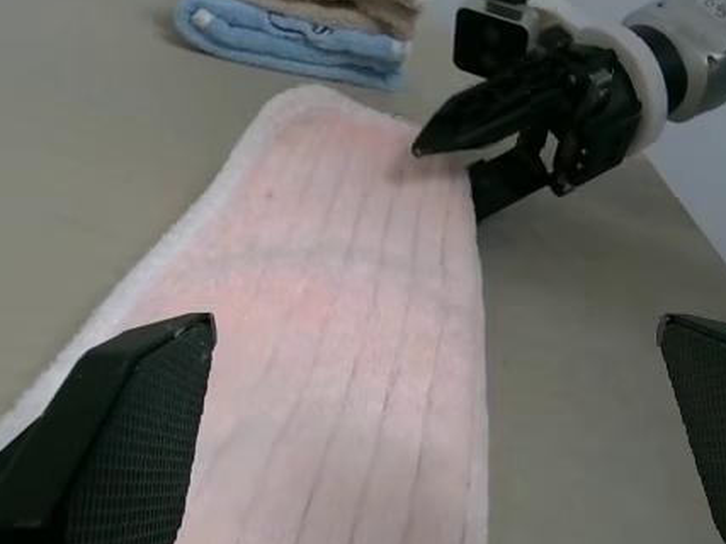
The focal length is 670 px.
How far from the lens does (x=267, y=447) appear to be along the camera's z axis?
17.7cm

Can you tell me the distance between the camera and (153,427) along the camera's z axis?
0.079 metres

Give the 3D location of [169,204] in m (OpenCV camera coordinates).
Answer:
(-0.077, -0.027, 0.267)

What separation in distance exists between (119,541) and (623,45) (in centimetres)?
27.9

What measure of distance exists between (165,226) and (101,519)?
0.648ft

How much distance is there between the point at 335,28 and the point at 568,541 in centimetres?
34.4

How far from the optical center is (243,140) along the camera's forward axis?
1.026ft

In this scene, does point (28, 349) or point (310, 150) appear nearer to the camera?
point (28, 349)

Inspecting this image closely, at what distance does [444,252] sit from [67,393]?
21.2 centimetres

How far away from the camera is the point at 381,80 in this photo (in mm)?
451

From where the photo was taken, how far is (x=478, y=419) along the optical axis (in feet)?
0.676

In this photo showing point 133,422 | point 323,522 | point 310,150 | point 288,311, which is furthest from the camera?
point 310,150

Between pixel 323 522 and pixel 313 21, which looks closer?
pixel 323 522

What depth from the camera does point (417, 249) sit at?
0.271 metres

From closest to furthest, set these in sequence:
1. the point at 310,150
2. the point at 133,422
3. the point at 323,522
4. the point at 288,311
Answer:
the point at 133,422 < the point at 323,522 < the point at 288,311 < the point at 310,150

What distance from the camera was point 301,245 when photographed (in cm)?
25.8

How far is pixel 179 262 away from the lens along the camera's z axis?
23.1 cm

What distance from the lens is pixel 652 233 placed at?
1.157 feet

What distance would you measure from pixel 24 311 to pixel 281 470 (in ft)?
0.308

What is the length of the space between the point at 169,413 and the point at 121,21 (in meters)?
0.426

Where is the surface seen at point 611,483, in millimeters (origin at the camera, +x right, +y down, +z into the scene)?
(75, 64, 200)

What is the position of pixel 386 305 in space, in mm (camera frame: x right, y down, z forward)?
(8, 12, 238)

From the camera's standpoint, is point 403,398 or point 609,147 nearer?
point 403,398
